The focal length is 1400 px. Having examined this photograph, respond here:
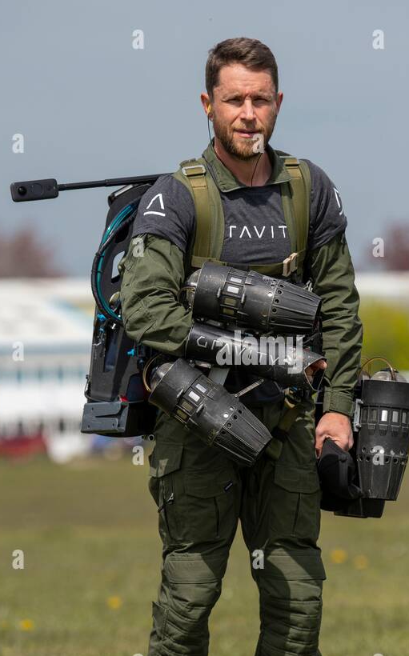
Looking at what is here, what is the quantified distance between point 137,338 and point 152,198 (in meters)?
0.52

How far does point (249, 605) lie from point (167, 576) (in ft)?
21.9

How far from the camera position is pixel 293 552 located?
5120mm

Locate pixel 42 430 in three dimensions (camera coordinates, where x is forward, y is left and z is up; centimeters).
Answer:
(6589, 760, -478)

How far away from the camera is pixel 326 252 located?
518 centimetres

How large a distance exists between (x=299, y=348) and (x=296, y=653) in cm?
114

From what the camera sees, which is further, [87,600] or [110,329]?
[87,600]

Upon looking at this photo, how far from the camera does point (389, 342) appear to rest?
215 ft

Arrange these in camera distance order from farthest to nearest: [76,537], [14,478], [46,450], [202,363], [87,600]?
1. [46,450]
2. [14,478]
3. [76,537]
4. [87,600]
5. [202,363]

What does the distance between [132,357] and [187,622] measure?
3.23ft

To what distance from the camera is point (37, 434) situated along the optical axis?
203ft

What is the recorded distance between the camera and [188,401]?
4.76 meters

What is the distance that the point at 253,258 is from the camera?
5028 millimetres

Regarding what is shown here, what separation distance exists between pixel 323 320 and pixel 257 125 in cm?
76

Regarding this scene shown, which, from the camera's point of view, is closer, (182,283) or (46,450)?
(182,283)

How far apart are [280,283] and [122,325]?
668mm

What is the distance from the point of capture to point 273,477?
5085 mm

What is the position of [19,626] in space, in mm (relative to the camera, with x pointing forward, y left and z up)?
(11097, 1466, -2369)

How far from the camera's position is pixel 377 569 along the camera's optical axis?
564 inches

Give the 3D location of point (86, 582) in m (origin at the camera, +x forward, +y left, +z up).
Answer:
(14.27, 1.21, -2.59)

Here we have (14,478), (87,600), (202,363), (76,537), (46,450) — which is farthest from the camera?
(46,450)

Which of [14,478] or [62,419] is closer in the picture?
[14,478]

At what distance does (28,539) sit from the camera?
20.2 metres
